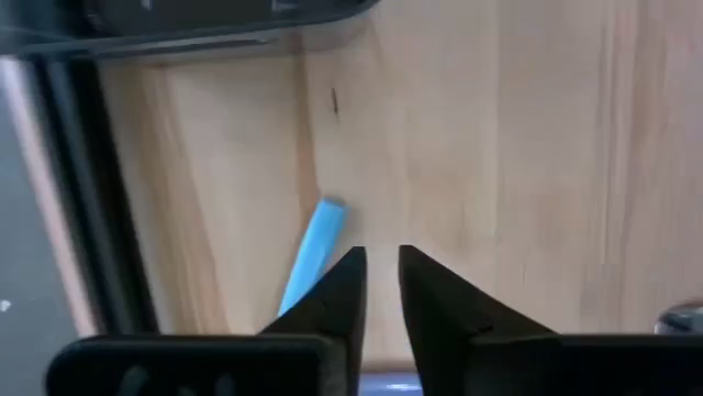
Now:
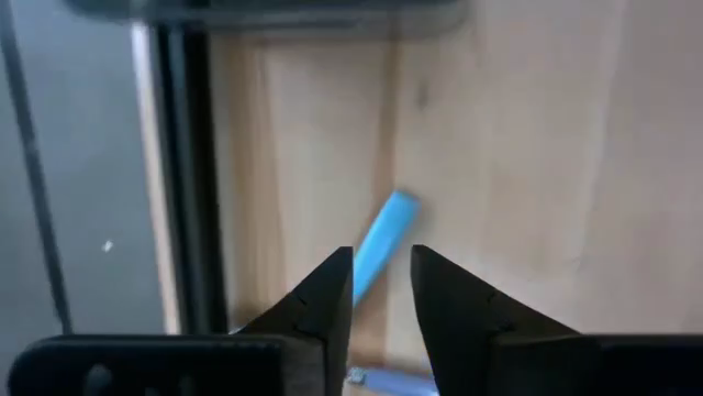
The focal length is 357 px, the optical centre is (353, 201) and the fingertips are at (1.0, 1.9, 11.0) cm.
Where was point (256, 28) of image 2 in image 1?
[152, 51]
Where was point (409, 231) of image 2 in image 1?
[341, 235]
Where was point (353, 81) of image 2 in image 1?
[263, 97]
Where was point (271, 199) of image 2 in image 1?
[196, 224]
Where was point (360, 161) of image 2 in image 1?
[283, 174]
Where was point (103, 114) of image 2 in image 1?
out of view
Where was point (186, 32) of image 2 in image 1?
[69, 61]
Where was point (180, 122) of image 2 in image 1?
[77, 158]
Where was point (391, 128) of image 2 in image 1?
[309, 139]
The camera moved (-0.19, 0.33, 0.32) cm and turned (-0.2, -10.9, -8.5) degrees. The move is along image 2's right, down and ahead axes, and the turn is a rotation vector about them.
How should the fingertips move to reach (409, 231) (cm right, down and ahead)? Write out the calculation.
In image 1: (341, 235)
Lens distortion: small
Corrected for the turn = (341, 235) rotated by (0.2, 10.9, 8.5) degrees = (404, 237)
Disparity in y = 237 − 231 = 6 px, too small to triangulate
Estimated depth ≈ 17.5 cm
Right of the camera = (x − centre x) × depth ÷ focal length = (409 − 353) × 17.5 ÷ 357 = 2.7 cm
Down from the camera = (y − centre y) × depth ÷ focal length = (231 − 201) × 17.5 ÷ 357 = 1.5 cm
From the fingertips = (right, down, depth) − fingertips = (2.7, 1.5, 17.5) − (1.0, 1.9, 11.0) = (1.7, -0.4, 6.5) cm
Would closing now pinch that exact spot? no
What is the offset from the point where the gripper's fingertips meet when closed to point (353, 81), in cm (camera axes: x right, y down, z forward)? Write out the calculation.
In image 1: (263, 97)
Lens distortion: small
Corrected for the turn = (263, 97) rotated by (0.2, 10.9, 8.5) degrees = (348, 91)
Disparity in y = 91 − 81 = 10 px
Pixels from centre = 91 − 201 = -110 px
Depth = (focal length × move down − pixels from centre × move ahead) ÷ disparity = (357 × 0.33 − (-110) × 0.32) ÷ 10 = (117.81 − (-35.2)) ÷ 10 = 153.01 ÷ 10 = 15.3 cm
Right of the camera = (x − centre x) × depth ÷ focal length = (353 − 353) × 15.3 ÷ 357 = 0.0 cm
Down from the camera = (y − centre y) × depth ÷ focal length = (81 − 201) × 15.3 ÷ 357 = -5.1 cm
From the fingertips = (right, down, depth) − fingertips = (0.0, -5.1, 15.3) − (1.0, 1.9, 11.0) = (-1.0, -7.0, 4.3) cm
Would closing now pinch that exact spot? no
